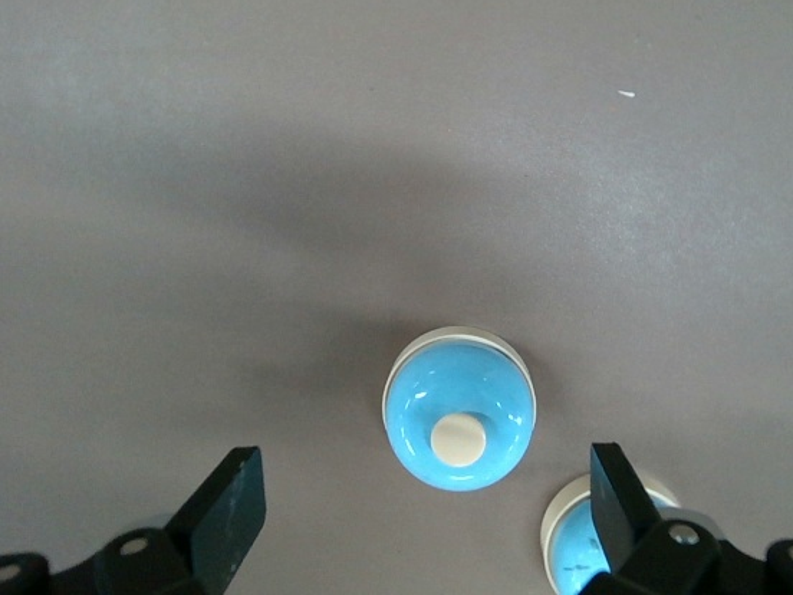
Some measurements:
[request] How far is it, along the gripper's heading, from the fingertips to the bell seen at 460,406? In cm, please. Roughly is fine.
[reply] Roughly 3 centimeters.
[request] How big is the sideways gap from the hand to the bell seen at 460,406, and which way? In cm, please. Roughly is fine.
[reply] That's 1 centimeter to the right.
